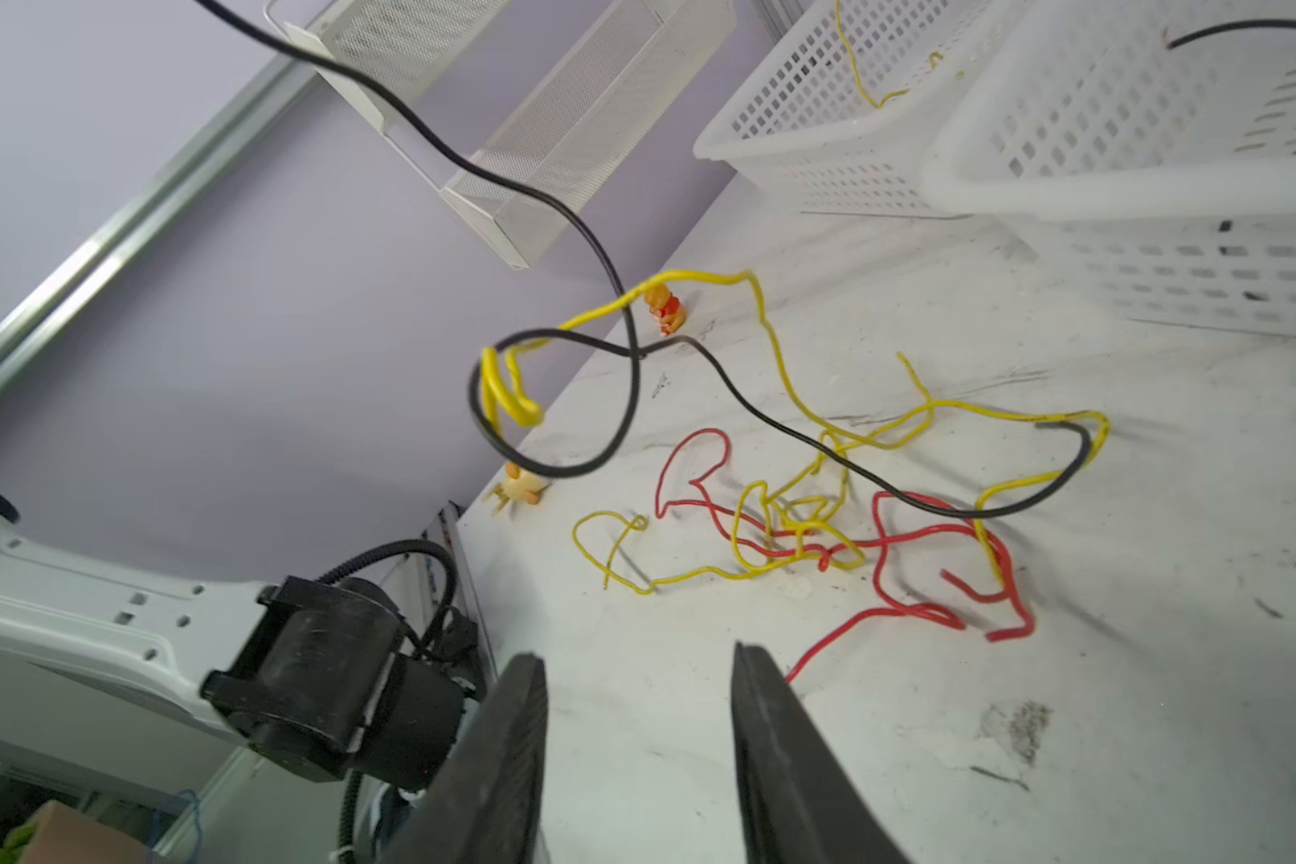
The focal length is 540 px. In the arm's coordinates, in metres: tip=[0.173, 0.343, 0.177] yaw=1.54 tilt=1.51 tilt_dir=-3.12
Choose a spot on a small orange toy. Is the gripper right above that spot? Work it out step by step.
Small orange toy: at (672, 316)
Where the gripper would land: below the image
Error right in the image ≈ -0.060 m
Error up in the image ≈ 0.417 m
Image right, in the arm's axes = (cos(yaw), sin(yaw)) = (cos(1.54), sin(1.54)) = (0.031, 1.000)
Image up, in the arm's axes = (-sin(yaw), cos(yaw)) = (-1.000, 0.031)
Move = error right × image right + error up × image up = -0.060 × (0.031, 1.000) + 0.417 × (-1.000, 0.031) = (-0.419, -0.047) m
Target = tip + move = (0.173, 0.343) + (-0.419, -0.047) = (-0.246, 0.296) m
Length of the move = √((-0.419)² + (-0.047)²) = 0.422 m
Lined up (within 0.02 m)? 0.422 ≥ 0.02, so no
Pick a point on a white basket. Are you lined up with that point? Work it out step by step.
White basket: at (806, 138)
Where the gripper would land: below the image
Error right in the image ≈ 0.105 m
Error up in the image ≈ 0.304 m
Image right, in the arm's axes = (cos(yaw), sin(yaw)) = (cos(1.54), sin(1.54)) = (0.031, 1.000)
Image up, in the arm's axes = (-sin(yaw), cos(yaw)) = (-1.000, 0.031)
Move = error right × image right + error up × image up = 0.105 × (0.031, 1.000) + 0.304 × (-1.000, 0.031) = (-0.301, 0.114) m
Target = tip + move = (0.173, 0.343) + (-0.301, 0.114) = (-0.128, 0.457) m
Length of the move = √((-0.301)² + 0.114²) = 0.322 m
Lined up (within 0.02 m)? 0.322 ≥ 0.02, so no
